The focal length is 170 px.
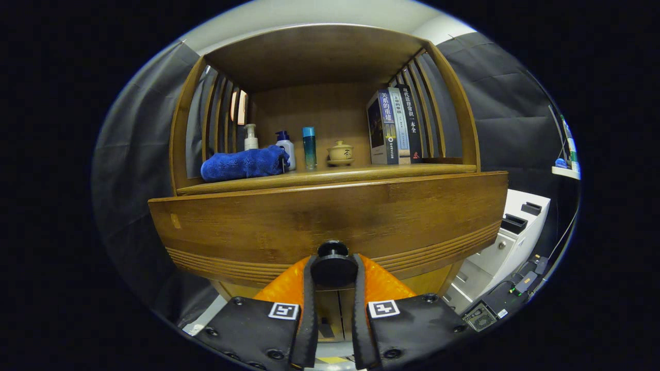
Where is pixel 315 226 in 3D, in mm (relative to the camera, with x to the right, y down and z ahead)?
(-18, 35, 149)

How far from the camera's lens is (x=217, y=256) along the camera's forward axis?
0.153 m

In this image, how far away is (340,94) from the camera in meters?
0.525

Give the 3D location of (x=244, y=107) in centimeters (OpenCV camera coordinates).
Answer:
(-33.3, -35.4, 47.6)

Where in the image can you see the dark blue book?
(385, 126)

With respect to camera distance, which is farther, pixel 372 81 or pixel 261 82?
pixel 372 81

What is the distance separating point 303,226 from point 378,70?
600 mm

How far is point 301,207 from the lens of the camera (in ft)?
0.473

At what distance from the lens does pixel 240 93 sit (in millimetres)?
407

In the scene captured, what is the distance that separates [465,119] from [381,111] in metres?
0.237

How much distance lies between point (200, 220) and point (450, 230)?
0.944 feet

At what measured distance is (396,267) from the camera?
0.156 m

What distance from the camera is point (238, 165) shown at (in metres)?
0.276

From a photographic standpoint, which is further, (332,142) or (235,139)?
(332,142)

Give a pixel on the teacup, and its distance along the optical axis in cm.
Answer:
(340, 152), 48.4 cm

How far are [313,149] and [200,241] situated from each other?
42.2 centimetres

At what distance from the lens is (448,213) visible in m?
0.154

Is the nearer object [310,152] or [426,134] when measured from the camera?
[426,134]

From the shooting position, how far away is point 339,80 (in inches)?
19.52

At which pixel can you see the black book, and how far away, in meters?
(412, 123), 0.391 meters
